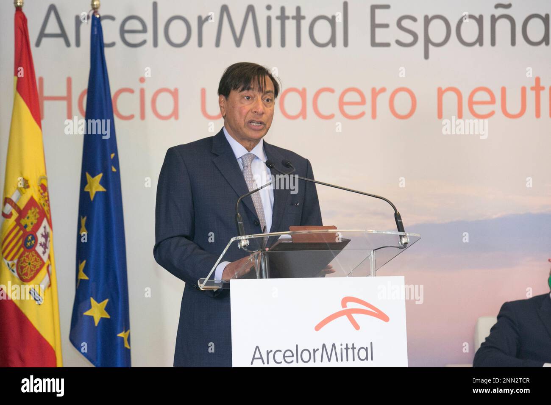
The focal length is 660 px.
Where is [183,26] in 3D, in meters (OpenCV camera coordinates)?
(-0.60, -1.15, 4.32)

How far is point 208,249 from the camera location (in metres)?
2.77

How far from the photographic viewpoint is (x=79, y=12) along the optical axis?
4.27m

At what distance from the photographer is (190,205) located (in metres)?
2.80

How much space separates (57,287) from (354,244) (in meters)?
2.51

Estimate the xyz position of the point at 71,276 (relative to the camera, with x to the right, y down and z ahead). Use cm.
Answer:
(-131, 47, 425)

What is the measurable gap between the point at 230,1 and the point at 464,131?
69.2 inches

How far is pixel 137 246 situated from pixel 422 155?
6.41 feet

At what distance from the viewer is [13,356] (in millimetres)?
3791

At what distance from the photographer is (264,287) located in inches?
78.3

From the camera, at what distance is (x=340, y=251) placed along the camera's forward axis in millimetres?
2168

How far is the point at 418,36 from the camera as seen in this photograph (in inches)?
174

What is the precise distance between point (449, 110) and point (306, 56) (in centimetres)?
101

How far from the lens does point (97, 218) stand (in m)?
3.95

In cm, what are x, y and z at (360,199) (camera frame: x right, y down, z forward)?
(56, -2, 438)

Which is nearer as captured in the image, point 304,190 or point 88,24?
point 304,190

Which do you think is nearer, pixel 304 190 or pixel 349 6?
pixel 304 190

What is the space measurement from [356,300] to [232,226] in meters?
0.91

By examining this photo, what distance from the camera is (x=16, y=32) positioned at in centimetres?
397

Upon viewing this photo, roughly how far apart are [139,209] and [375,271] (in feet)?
7.57

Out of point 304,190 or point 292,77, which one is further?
point 292,77
